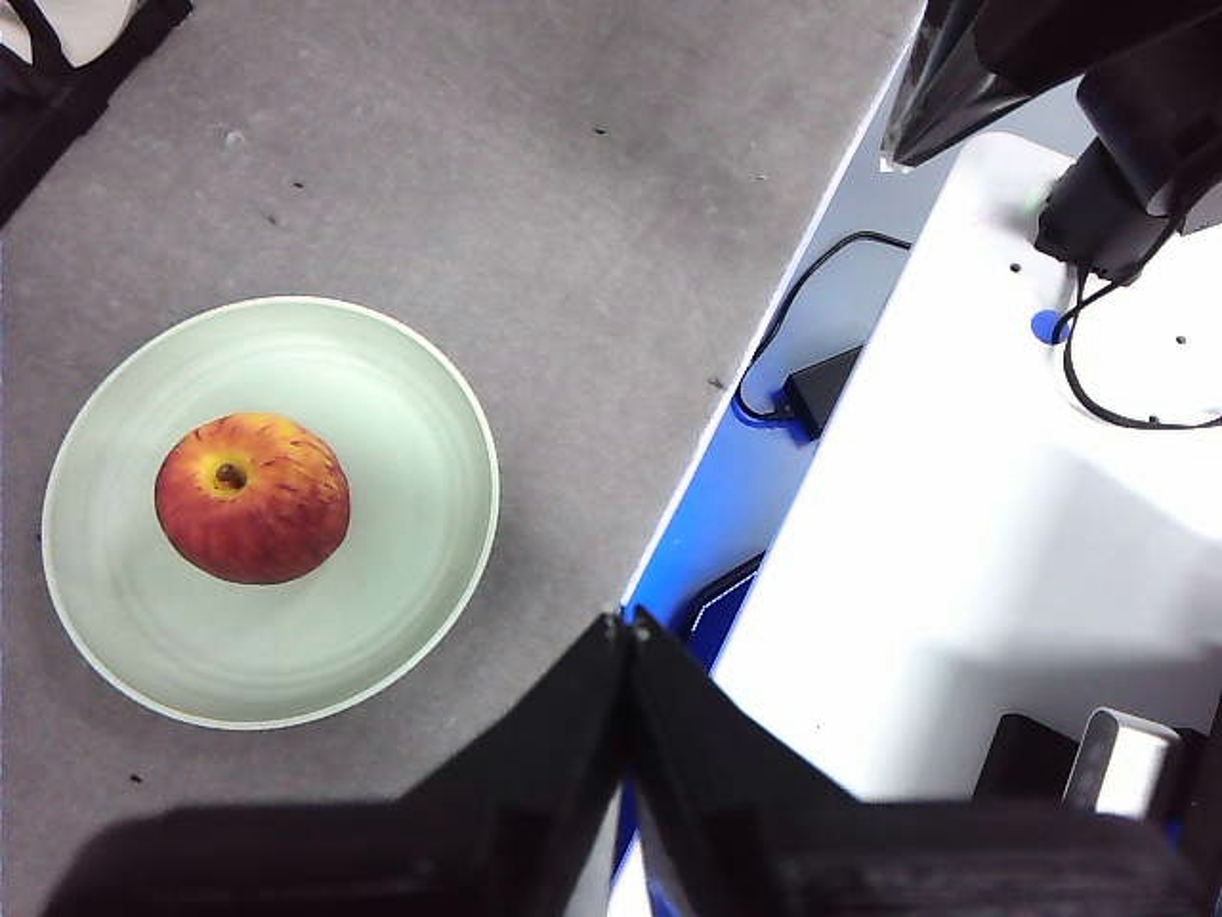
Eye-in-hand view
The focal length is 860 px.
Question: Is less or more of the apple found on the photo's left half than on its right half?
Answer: more

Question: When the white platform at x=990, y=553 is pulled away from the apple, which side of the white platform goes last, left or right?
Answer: left

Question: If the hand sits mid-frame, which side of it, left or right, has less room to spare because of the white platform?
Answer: right

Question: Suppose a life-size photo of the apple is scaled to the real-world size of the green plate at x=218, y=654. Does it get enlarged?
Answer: yes

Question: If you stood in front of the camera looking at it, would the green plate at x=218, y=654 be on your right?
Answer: yes

